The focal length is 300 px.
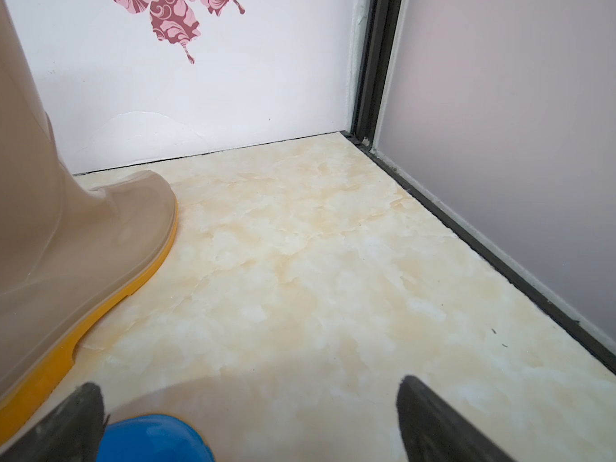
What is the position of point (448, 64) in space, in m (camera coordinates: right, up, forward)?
(0.161, 0.184, 0.395)

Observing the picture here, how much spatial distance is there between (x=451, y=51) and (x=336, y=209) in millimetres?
219

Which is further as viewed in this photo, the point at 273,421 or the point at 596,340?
the point at 596,340

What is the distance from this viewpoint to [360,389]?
0.20 meters

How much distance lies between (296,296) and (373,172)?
217mm

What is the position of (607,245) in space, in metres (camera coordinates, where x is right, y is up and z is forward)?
(0.235, -0.011, 0.296)

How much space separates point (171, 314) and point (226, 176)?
20.7 centimetres

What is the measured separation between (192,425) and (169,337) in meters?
0.06

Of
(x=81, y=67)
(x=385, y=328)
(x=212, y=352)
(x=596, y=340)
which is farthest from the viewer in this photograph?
(x=81, y=67)

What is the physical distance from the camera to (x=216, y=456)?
6.49 inches

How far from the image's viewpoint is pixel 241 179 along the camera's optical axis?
0.38 meters

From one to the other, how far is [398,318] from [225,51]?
0.40m

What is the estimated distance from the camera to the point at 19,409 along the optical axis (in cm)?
15.6

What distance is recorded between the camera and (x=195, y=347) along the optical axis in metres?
0.21

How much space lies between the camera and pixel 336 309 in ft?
0.81

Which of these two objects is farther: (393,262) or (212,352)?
(393,262)

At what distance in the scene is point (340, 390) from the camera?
202 millimetres

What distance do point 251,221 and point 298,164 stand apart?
0.13 m

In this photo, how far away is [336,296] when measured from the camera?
0.848 ft

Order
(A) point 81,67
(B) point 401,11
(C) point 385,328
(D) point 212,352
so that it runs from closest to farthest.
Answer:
1. (D) point 212,352
2. (C) point 385,328
3. (A) point 81,67
4. (B) point 401,11

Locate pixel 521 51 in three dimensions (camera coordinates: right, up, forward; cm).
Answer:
(19.2, 15.5, 32.1)

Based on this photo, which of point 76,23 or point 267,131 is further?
point 267,131

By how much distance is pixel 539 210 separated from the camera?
1.102 feet
